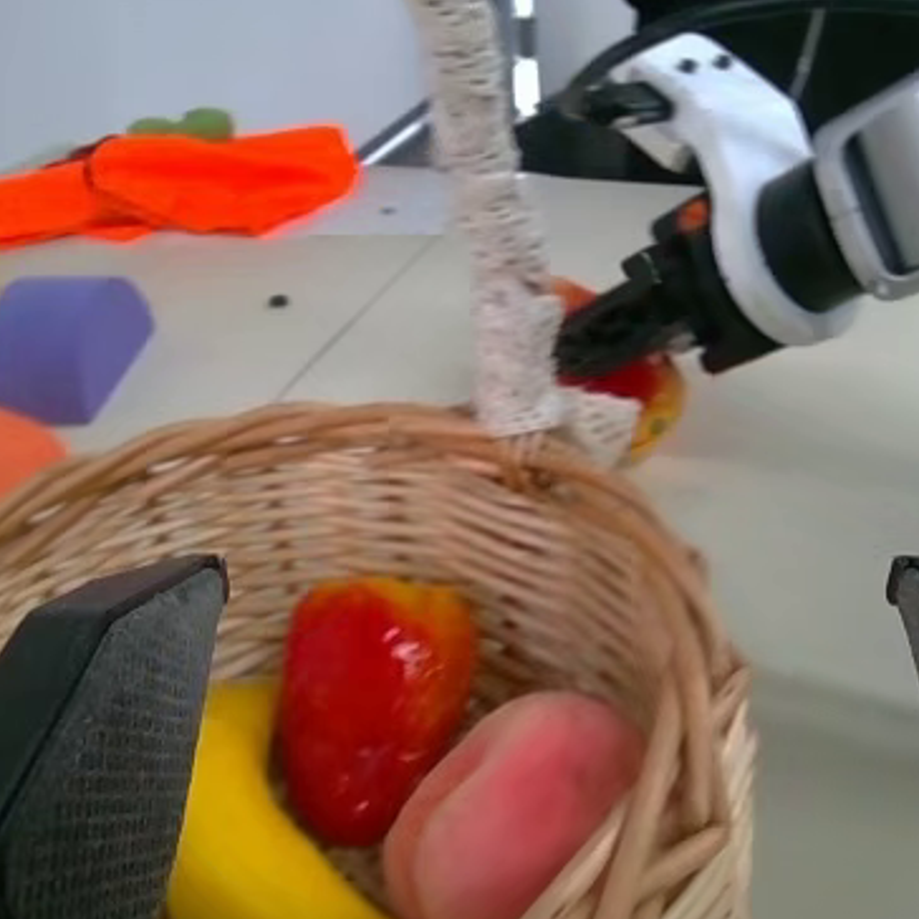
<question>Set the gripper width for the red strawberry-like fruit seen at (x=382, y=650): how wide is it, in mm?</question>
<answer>Somewhere near 47 millimetres.</answer>
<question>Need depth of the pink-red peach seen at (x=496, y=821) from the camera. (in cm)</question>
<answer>I'd say 20.1 centimetres.</answer>
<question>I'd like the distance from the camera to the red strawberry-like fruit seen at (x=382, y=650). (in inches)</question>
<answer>10.0 inches or so.</answer>
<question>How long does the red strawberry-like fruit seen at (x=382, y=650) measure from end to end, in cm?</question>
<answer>Looks like 6.9 centimetres.</answer>
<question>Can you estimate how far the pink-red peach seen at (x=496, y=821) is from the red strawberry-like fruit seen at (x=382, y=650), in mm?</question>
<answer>~66 millimetres</answer>
